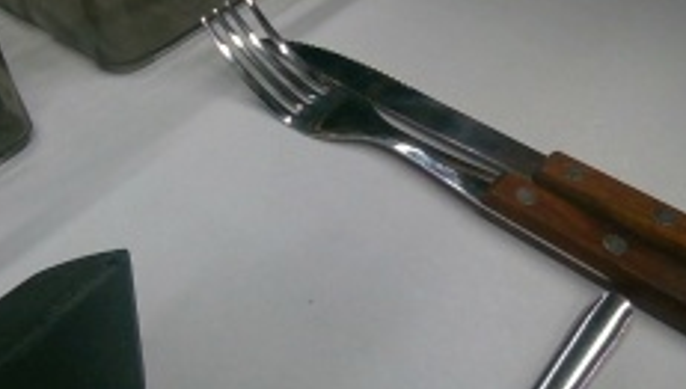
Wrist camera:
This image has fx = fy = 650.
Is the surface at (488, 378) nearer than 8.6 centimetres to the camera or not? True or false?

false

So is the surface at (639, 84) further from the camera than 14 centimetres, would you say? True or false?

true

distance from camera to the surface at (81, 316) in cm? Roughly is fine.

8

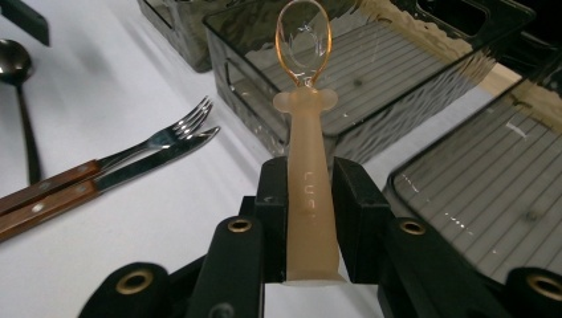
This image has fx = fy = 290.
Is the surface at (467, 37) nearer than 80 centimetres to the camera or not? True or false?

true

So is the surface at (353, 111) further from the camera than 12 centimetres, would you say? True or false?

true

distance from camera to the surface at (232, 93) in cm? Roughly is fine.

25

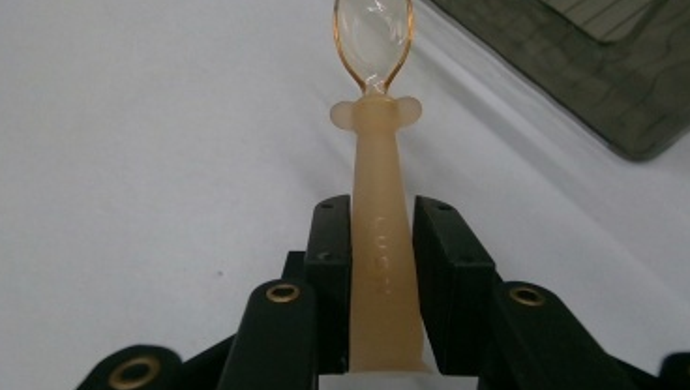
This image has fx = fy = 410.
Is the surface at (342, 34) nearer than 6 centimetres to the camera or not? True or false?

false

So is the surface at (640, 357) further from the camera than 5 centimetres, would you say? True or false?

true

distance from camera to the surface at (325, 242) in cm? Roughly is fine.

8

